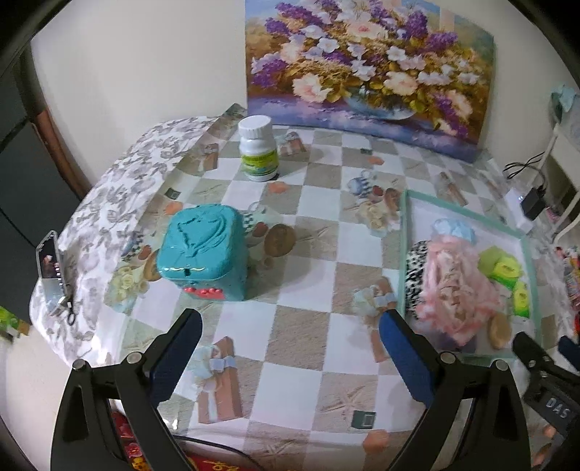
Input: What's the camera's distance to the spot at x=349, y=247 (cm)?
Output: I'd say 28.6 cm.
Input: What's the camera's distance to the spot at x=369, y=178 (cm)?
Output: I'd say 36.0 cm.
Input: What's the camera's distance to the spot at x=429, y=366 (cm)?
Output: I'd say 6.0 cm.
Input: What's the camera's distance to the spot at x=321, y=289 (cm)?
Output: I'd say 25.7 cm.
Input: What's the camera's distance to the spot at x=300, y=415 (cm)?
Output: I'd say 17.6 cm.
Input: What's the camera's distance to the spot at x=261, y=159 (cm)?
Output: I'd say 32.2 cm.
